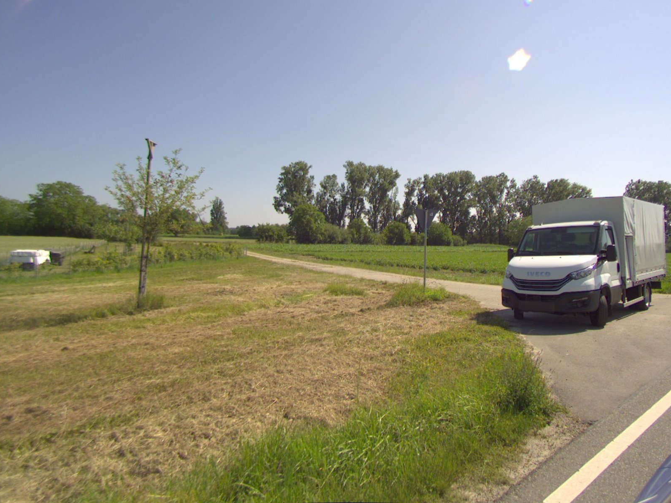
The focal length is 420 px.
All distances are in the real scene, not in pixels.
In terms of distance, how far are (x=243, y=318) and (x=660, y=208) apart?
38.4 feet

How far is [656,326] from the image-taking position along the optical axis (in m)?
8.01

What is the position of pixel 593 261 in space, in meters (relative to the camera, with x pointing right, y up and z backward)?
(5.20, -0.20, -8.21)

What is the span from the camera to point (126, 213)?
10.6 m

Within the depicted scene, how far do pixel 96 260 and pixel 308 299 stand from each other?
602 inches

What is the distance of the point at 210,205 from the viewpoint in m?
11.7

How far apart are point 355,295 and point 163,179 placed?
646cm

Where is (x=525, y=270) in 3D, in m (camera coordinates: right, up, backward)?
(4.12, -0.41, -8.86)

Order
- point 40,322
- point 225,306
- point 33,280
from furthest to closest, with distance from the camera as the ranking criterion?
point 33,280 > point 225,306 > point 40,322

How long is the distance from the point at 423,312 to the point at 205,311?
5524mm

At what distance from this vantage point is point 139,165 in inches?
415

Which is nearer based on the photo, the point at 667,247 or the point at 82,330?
the point at 82,330

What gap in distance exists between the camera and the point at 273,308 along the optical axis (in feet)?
36.7

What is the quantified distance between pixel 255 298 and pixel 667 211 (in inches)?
502

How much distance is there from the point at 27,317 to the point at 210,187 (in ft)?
17.6

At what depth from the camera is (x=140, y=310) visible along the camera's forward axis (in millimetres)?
10808

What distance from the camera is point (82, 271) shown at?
2145 centimetres

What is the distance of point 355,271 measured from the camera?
25742 millimetres

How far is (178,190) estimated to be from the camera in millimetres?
10863

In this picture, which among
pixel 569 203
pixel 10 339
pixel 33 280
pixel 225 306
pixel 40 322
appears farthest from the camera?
pixel 33 280

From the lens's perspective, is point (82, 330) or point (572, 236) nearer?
point (82, 330)

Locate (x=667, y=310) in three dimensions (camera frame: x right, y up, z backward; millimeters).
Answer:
(8362, -1438, -10188)

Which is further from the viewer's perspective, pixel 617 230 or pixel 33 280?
pixel 33 280
